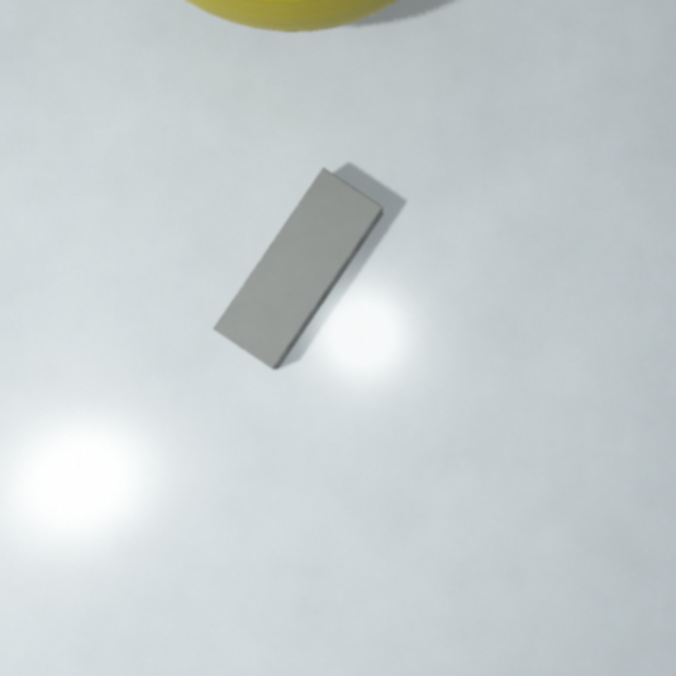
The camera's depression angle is 85°.
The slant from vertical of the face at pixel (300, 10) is 2°.
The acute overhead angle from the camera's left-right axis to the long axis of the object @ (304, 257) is 56°.
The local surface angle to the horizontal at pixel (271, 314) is 0°.
